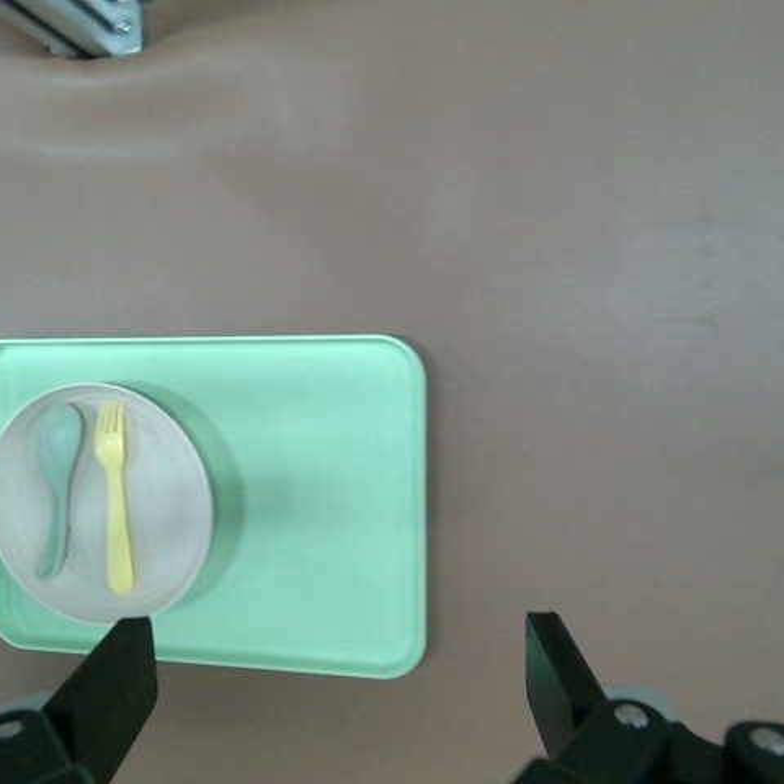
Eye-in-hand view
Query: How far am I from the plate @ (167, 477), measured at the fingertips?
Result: 38.1 centimetres.
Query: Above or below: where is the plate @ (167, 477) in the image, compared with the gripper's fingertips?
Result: Above.
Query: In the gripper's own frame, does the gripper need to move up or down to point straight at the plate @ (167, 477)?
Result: Down.
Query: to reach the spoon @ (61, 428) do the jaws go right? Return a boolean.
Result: False
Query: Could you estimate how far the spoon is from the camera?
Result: 49.5 centimetres.
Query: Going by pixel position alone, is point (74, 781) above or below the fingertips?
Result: Below.
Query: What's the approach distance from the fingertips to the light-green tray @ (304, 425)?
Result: 32.9 centimetres.
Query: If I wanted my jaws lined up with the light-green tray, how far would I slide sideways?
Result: 4.7 centimetres left.
